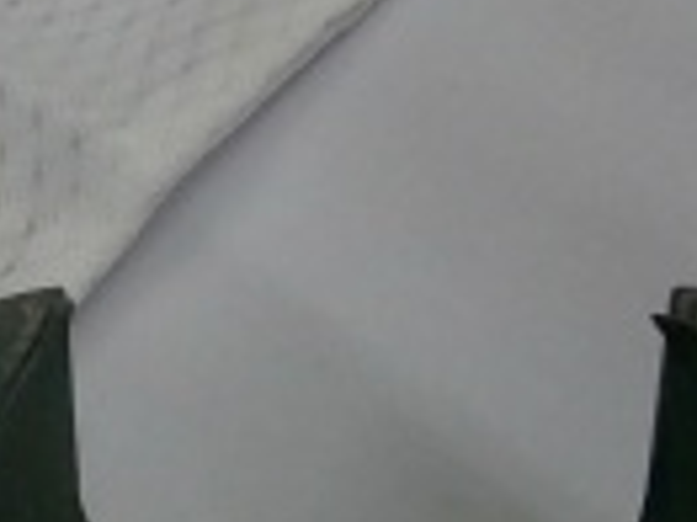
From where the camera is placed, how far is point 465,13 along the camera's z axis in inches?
6.76

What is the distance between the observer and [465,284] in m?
0.15

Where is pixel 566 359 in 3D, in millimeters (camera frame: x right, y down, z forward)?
(27, 12, 144)

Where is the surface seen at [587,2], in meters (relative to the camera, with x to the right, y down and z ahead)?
(0.034, -0.037, 0.172)

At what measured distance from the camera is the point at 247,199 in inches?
6.23

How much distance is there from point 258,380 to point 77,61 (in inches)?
2.24

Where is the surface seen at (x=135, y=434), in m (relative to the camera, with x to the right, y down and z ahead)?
(-0.026, 0.022, 0.142)

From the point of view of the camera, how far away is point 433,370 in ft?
0.47

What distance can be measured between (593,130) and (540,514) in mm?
55

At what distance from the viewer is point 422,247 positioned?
6.03 inches

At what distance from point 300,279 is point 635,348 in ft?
0.14

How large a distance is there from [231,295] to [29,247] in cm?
2.8

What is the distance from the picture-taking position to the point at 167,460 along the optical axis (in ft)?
0.46

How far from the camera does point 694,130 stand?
0.16 m

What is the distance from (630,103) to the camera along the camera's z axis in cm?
16.3

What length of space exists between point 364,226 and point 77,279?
0.04 meters

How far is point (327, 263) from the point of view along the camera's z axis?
0.501 ft
